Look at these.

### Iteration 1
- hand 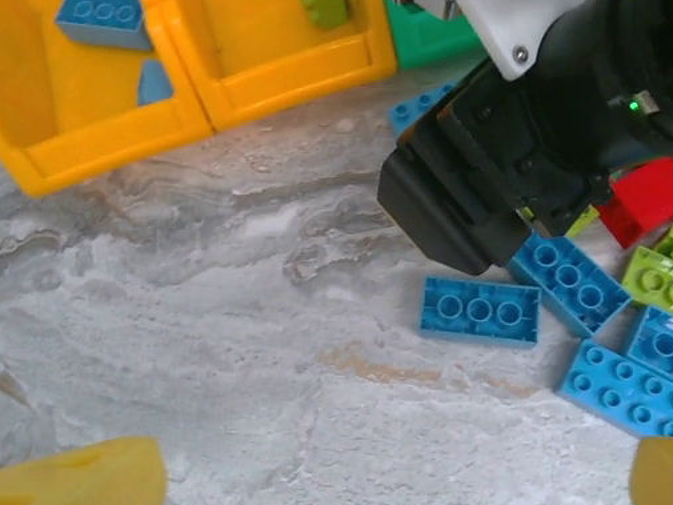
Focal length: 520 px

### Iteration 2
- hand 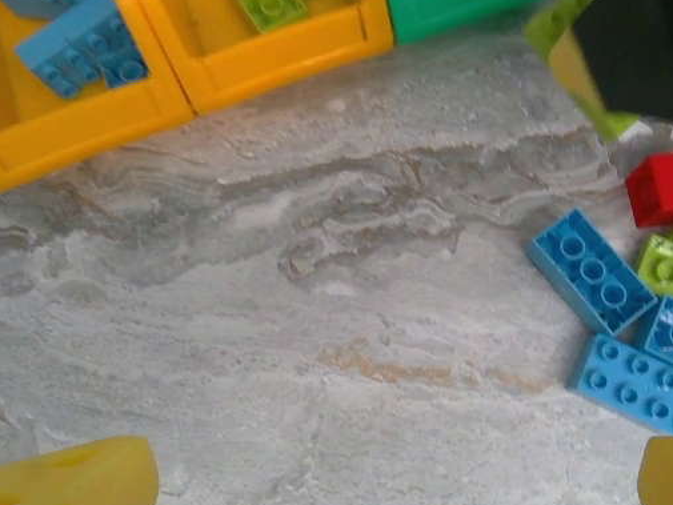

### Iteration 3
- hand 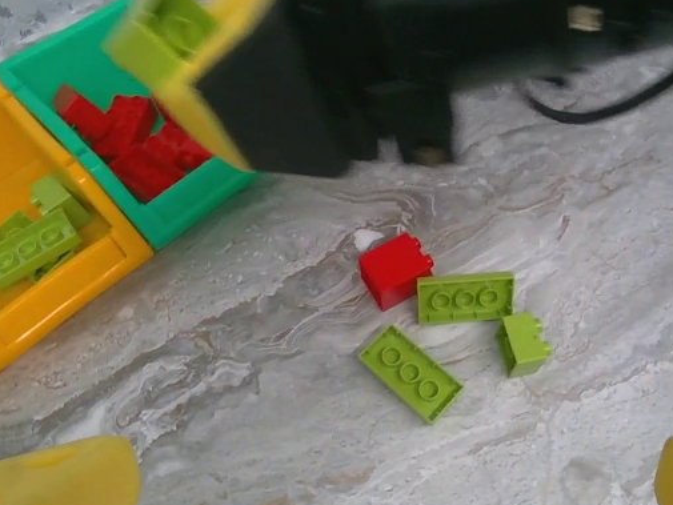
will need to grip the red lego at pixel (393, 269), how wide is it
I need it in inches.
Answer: Just about 1.8 in.

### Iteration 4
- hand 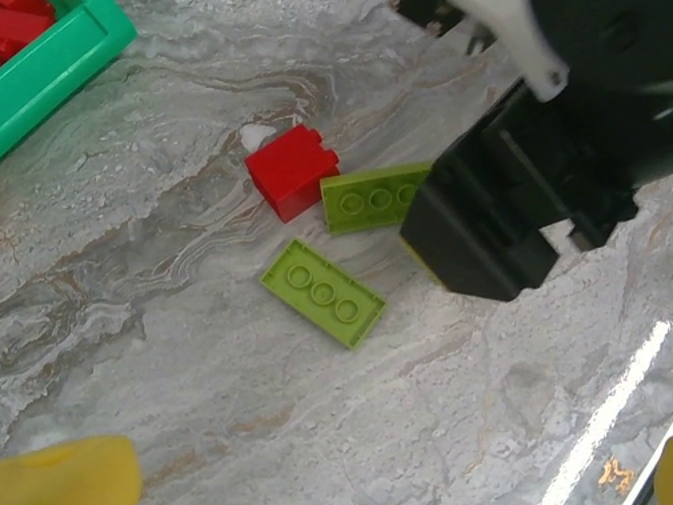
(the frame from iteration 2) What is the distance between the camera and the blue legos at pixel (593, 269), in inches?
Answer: It's about 10.9 in away.
